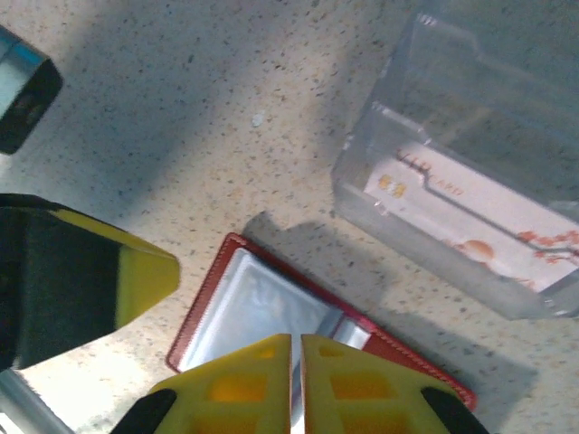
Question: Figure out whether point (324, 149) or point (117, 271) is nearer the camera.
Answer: Point (117, 271).

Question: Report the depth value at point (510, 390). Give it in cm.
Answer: Approximately 17.0 centimetres.

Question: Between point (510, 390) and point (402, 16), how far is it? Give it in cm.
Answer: Approximately 19.4 centimetres.

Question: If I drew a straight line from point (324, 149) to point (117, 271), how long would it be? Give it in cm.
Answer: Approximately 12.1 centimetres.

